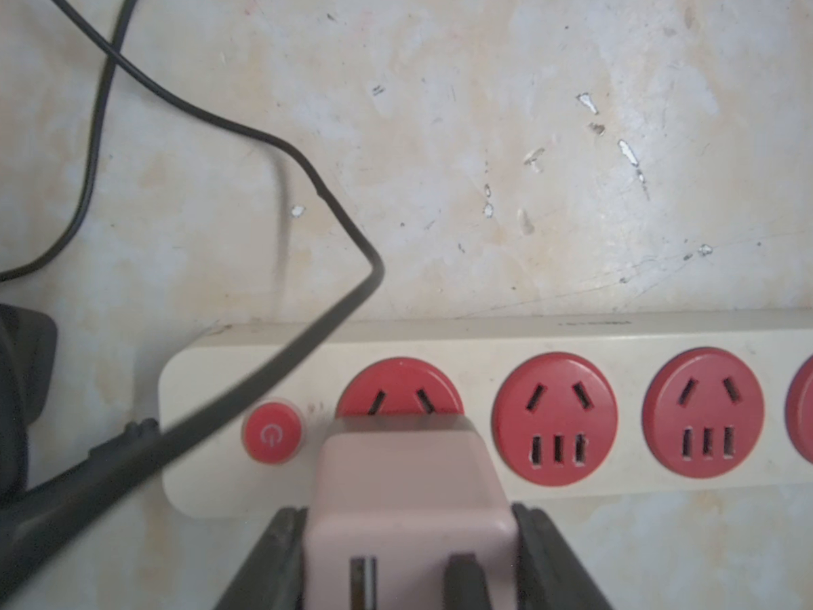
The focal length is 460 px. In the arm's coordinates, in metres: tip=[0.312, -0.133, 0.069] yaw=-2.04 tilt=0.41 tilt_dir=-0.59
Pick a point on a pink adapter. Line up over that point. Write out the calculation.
Pink adapter: pixel (407, 486)
Where the gripper would land: (397, 522)
Offset right in the image ≈ 0.001 m
Offset up in the image ≈ 0.009 m
Image right, in the arm's axes = (cos(yaw), sin(yaw)) = (cos(-2.04), sin(-2.04)) = (-0.452, -0.892)
Image up, in the arm's axes = (-sin(yaw), cos(yaw)) = (0.892, -0.452)
Move = offset right * image right + offset up * image up = 0.001 * (-0.452, -0.892) + 0.009 * (0.892, -0.452) = (0.008, -0.005) m
New position = tip + move = (0.312, -0.133) + (0.008, -0.005) = (0.320, -0.138) m
Distance to move = sqrt(0.008^2 + (-0.005)^2) = 0.009 m
Lined up already (within 0.02 m)? 0.009 < 0.02, so yes
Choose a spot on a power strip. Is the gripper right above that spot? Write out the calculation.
Power strip: pixel (639, 334)
Where the gripper would land: (397, 522)
Offset right in the image ≈ 0.072 m
Offset up in the image ≈ 0.028 m
Image right, in the arm's axes = (cos(yaw), sin(yaw)) = (cos(-2.04), sin(-2.04)) = (-0.452, -0.892)
Image up, in the arm's axes = (-sin(yaw), cos(yaw)) = (0.892, -0.452)
Move = offset right * image right + offset up * image up = 0.072 * (-0.452, -0.892) + 0.028 * (0.892, -0.452) = (-0.008, -0.077) m
New position = tip + move = (0.312, -0.133) + (-0.008, -0.077) = (0.304, -0.210) m
Distance to move = sqrt((-0.008)^2 + (-0.077)^2) = 0.077 m
Lined up (within 0.02 m)? 0.077 >= 0.02, so no
